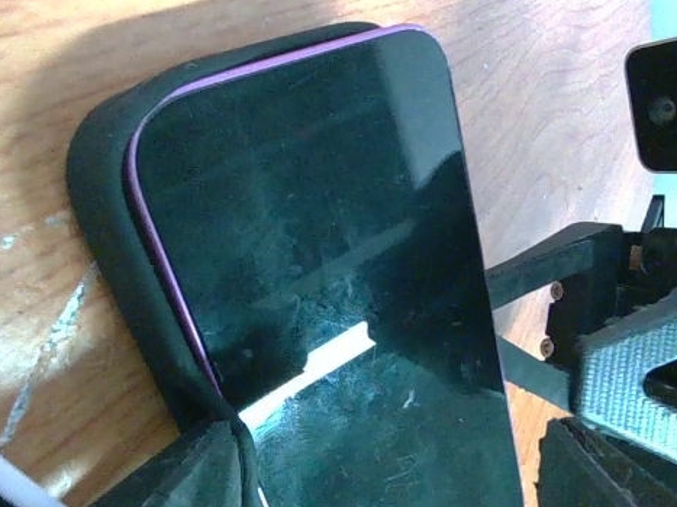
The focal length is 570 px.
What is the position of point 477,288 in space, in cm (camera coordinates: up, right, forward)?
(-0.8, 3.3, 13.3)

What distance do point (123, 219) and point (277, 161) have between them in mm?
25

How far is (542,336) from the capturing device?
268mm

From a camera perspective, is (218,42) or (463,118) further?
(463,118)

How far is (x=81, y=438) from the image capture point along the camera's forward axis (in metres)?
0.087

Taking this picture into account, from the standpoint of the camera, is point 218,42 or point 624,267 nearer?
point 218,42

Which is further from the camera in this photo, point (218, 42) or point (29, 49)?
point (218, 42)

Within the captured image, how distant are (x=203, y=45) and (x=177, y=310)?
4.7 centimetres

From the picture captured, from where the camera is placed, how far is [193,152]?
0.269 ft

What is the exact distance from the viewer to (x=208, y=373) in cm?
8.8

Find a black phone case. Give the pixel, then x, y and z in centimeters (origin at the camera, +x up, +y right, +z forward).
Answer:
[103,231], at (0.3, -3.2, 8.1)

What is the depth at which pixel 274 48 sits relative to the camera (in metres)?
0.092

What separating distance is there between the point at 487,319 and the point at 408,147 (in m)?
0.050

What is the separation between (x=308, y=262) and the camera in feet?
0.323

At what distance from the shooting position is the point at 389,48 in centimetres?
10.7

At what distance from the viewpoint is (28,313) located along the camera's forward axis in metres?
0.080

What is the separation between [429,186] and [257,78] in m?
0.046

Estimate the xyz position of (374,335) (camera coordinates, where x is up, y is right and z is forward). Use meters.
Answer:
(-0.016, 0.007, 0.112)
